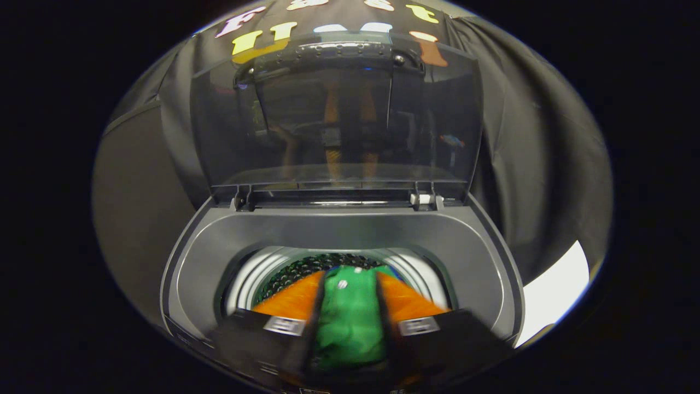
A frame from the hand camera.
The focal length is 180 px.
Question: Can you tell me which is farther away, the surface at (321, 92) or the grey top-loading washing machine at (350, 232)?
Answer: grey top-loading washing machine at (350, 232)

Question: Quick one: depth of the surface at (281, 174), in centimetres?
Answer: 20.8

Question: How far does the surface at (299, 132) lie from the point of view of this shot, in centimetres?
Answer: 17.3

